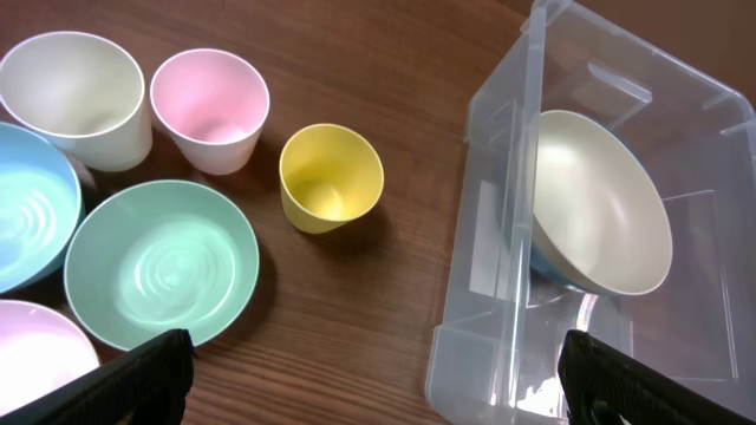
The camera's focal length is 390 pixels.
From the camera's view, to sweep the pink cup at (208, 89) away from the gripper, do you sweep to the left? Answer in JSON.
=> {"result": "yes"}
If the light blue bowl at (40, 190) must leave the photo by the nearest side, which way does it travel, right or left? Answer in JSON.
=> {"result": "left"}
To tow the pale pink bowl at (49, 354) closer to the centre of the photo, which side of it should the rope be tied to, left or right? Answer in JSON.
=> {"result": "right"}
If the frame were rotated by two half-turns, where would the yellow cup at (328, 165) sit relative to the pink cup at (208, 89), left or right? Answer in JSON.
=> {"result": "right"}
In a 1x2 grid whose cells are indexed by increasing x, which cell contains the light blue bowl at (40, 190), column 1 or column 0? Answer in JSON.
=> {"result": "column 0"}
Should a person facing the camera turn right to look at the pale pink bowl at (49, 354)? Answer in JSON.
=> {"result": "yes"}
